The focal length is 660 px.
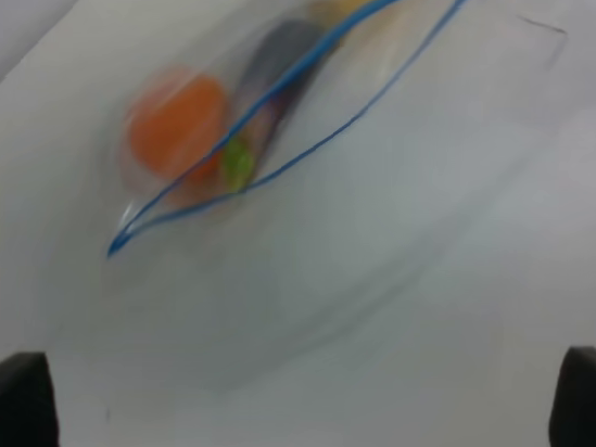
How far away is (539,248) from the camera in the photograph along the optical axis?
0.423m

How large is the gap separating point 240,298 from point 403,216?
123 millimetres

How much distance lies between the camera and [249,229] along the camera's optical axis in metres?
0.468

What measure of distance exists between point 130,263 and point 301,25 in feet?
0.771

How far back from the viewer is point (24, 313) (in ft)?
1.563

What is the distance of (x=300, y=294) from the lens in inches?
17.10

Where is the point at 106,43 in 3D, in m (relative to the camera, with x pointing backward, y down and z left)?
(-0.582, -0.158, 0.168)

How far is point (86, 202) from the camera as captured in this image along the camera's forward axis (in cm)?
51.3

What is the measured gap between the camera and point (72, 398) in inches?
16.83

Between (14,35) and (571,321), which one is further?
(14,35)

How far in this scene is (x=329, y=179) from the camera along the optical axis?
1.555ft

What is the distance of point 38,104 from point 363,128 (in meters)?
0.289

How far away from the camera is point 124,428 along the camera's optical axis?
1.353 feet

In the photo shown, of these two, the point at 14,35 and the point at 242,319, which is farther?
the point at 14,35

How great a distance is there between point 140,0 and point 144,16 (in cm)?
2.0

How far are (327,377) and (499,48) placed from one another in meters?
0.271

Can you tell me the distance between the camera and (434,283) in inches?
16.68

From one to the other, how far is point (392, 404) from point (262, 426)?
79 mm

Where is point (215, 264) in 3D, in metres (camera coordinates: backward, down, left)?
(-0.459, 0.028, 0.058)

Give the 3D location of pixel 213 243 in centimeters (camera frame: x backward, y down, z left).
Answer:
(-46.8, 1.4, 6.0)
